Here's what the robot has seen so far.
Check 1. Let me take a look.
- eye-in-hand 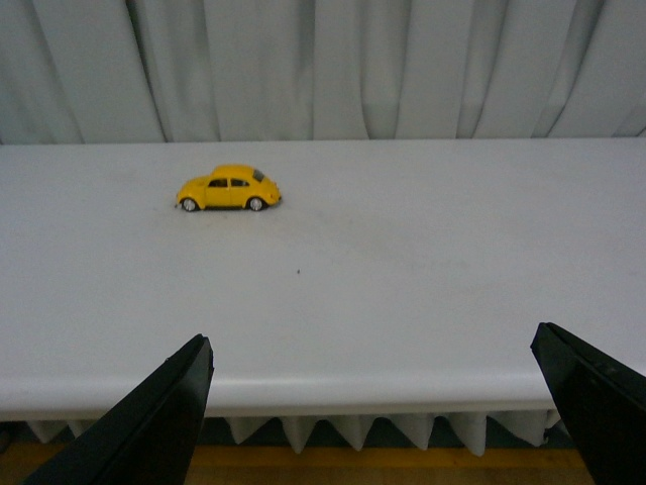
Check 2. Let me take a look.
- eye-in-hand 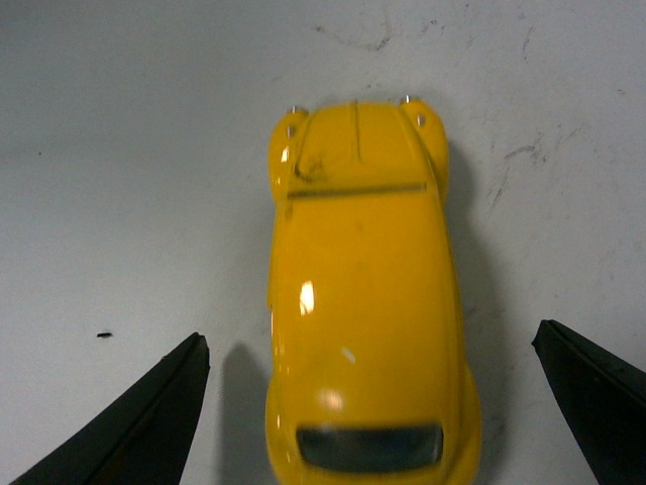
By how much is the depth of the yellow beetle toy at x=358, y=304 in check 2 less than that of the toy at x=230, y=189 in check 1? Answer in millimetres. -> 403
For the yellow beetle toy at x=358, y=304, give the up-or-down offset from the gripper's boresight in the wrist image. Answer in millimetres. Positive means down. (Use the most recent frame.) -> -20
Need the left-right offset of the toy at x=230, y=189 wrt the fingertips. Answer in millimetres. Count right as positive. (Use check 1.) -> -121
